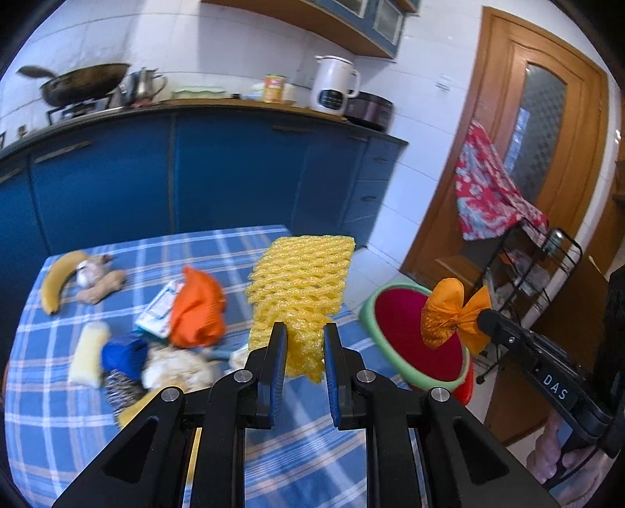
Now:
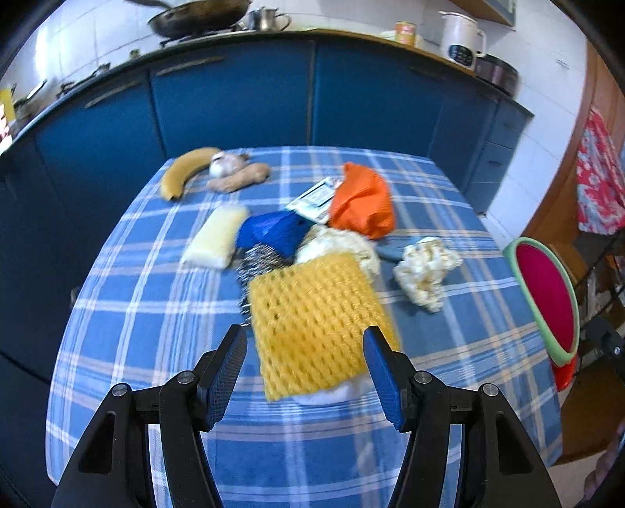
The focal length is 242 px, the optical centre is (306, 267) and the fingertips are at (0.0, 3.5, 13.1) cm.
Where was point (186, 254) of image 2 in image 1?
[71, 374]
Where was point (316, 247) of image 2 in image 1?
[153, 372]
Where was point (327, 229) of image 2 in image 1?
[161, 352]
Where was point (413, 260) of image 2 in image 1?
[237, 366]
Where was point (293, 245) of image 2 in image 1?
[139, 369]
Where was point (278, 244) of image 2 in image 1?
[128, 369]
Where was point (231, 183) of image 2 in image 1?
[95, 294]
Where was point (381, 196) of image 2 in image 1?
[207, 307]
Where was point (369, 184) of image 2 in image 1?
[197, 295]
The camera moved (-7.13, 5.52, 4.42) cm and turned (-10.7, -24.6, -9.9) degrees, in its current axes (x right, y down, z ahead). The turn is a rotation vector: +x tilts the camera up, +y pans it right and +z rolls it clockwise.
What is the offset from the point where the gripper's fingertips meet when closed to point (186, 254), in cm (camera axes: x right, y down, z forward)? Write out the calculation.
In image 1: (71, 374)
Lens distortion: too large to triangulate
Estimated depth ≈ 22.0 cm
Right of the camera ≈ -12.0 cm
Down from the camera ≈ -1.2 cm
Offset = (right, down, depth) - fingertips = (-12.0, -1.2, 22.0) - (0.0, 3.5, 13.1) = (-12.0, -4.7, 8.9) cm
Is that point where the fingertips would close? no
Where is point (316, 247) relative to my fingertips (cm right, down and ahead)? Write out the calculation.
In image 1: (153, 372)
Lens distortion: too large to triangulate
Estimated depth ≈ 18.7 cm
Right of the camera = (x - centre x) · depth / focal length = (316 - 306) · 18.7 / 242 = 0.8 cm
Down from the camera = (y - centre y) · depth / focal length = (247 - 267) · 18.7 / 242 = -1.5 cm
Offset = (right, down, depth) - fingertips = (0.8, -1.5, 18.7) - (0.0, 3.5, 13.1) = (0.8, -5.0, 5.6) cm
Is that point where the fingertips would close? no
